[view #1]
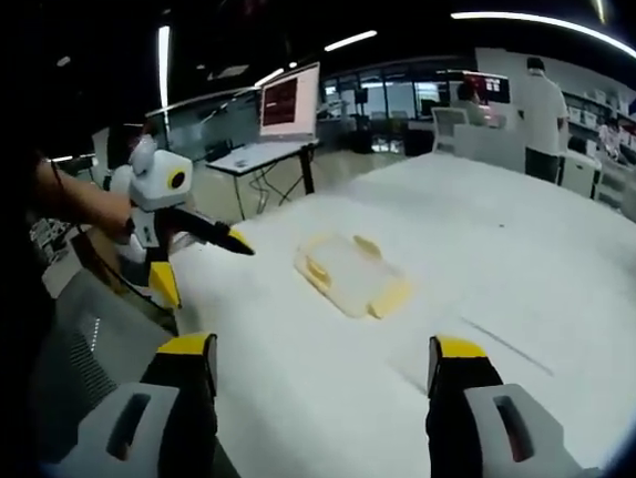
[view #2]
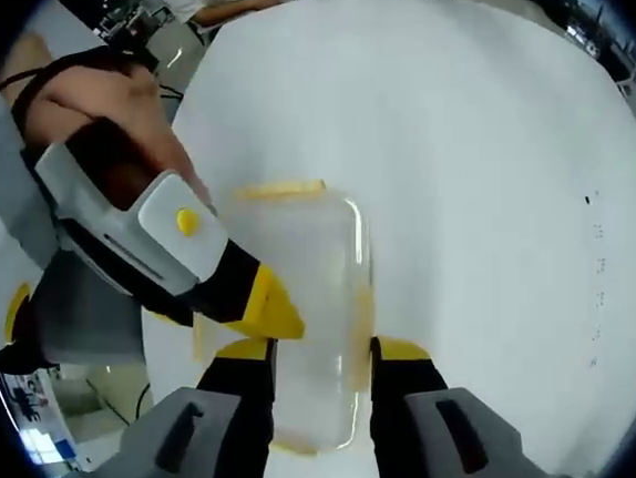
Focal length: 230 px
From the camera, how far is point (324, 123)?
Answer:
Around 0.22 metres
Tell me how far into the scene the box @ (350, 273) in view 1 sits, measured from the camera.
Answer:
Around 0.35 metres
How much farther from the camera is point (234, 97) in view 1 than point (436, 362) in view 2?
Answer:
4.32 metres
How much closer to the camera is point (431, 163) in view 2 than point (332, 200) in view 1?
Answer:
0.44 metres
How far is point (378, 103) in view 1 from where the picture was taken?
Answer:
Around 4.42 metres
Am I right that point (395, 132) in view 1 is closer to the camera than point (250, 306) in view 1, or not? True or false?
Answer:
False
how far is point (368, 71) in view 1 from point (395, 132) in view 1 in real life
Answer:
Around 1.63 metres
